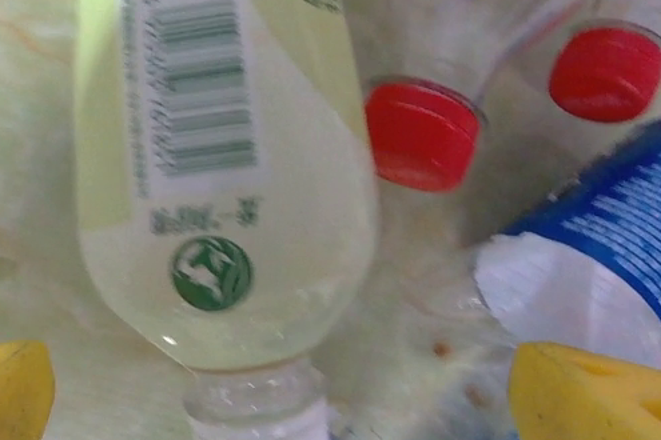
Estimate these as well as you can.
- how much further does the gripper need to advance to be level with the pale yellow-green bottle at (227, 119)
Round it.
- 1 centimetre
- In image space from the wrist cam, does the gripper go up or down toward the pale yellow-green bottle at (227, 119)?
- up
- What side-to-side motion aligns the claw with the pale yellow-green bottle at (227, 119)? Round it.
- 1 centimetre to the left
